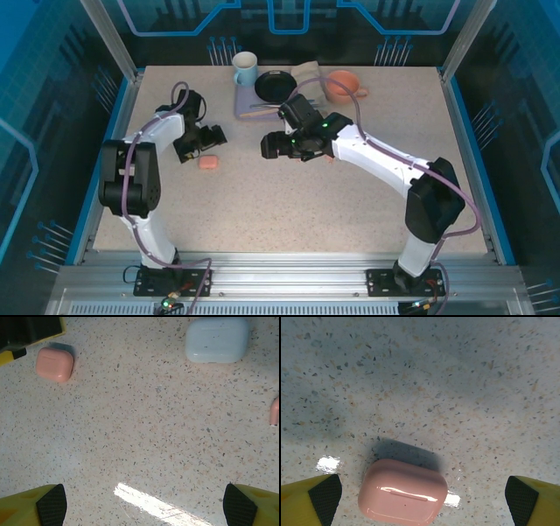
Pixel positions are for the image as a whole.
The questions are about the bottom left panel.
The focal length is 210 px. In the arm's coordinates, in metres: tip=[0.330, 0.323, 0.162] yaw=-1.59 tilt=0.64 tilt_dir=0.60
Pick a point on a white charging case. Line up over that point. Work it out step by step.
White charging case: pixel (217, 339)
Going straight down, the gripper lands at: (198, 453)
Offset right in the picture ≈ 0.025 m
Offset up in the picture ≈ 0.112 m
Picture right, in the arm's axes = (cos(yaw), sin(yaw)) = (cos(-1.59), sin(-1.59)) = (-0.019, -1.000)
Picture up, in the arm's axes = (-sin(yaw), cos(yaw)) = (1.000, -0.019)
Move = offset right × picture right + offset up × picture up = 0.025 × (-0.019, -1.000) + 0.112 × (1.000, -0.019) = (0.112, -0.027) m
New position = tip + move = (0.330, 0.323) + (0.112, -0.027) = (0.442, 0.296) m
Distance to move = √(0.112² + (-0.027)²) = 0.115 m
Lined up already (within 0.02 m)? 0.115 ≥ 0.02, so no
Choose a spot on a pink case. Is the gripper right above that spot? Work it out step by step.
Pink case: pixel (55, 363)
Going straight down, the gripper lands at: (198, 453)
Offset right in the picture ≈ -0.183 m
Offset up in the picture ≈ 0.117 m
Picture right, in the arm's axes = (cos(yaw), sin(yaw)) = (cos(-1.59), sin(-1.59)) = (-0.019, -1.000)
Picture up, in the arm's axes = (-sin(yaw), cos(yaw)) = (1.000, -0.019)
Move = offset right × picture right + offset up × picture up = -0.183 × (-0.019, -1.000) + 0.117 × (1.000, -0.019) = (0.120, 0.181) m
New position = tip + move = (0.330, 0.323) + (0.120, 0.181) = (0.450, 0.504) m
Distance to move = √(0.120² + 0.181²) = 0.217 m
Lined up (within 0.02 m)? 0.217 ≥ 0.02, so no
